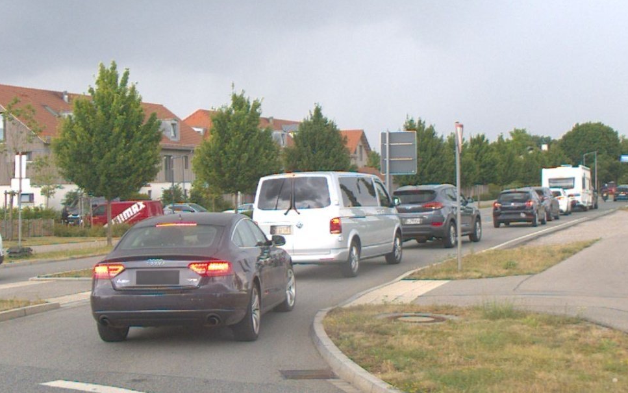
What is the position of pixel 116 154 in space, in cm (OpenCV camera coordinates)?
(-755, -154, 3968)

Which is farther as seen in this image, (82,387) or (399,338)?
(399,338)

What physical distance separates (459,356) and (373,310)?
3720 millimetres

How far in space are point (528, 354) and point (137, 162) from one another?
31.7 m

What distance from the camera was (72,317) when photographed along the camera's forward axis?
47.5 ft

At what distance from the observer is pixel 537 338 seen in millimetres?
10802

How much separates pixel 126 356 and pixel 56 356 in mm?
783

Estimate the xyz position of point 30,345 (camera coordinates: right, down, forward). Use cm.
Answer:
(-322, 162, 1170)

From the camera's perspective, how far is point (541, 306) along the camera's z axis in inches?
534

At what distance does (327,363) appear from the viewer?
33.2 ft

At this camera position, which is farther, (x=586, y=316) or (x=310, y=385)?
(x=586, y=316)

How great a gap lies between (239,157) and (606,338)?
41885 mm

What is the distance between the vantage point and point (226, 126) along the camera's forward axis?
2053 inches

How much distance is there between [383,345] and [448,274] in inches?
336

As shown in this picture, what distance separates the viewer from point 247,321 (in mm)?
11379

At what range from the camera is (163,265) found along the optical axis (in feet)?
35.8

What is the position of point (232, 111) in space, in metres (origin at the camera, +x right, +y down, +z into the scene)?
(-4.09, -4.05, 52.22)

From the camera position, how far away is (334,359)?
10.2 m

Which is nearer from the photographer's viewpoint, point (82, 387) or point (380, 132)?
point (82, 387)

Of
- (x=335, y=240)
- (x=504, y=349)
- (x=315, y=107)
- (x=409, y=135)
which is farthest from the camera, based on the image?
(x=409, y=135)

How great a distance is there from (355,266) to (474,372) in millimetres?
11366

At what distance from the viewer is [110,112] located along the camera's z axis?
40.4 meters

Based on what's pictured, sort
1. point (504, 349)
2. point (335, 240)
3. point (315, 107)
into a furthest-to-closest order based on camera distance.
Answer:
point (315, 107) → point (335, 240) → point (504, 349)
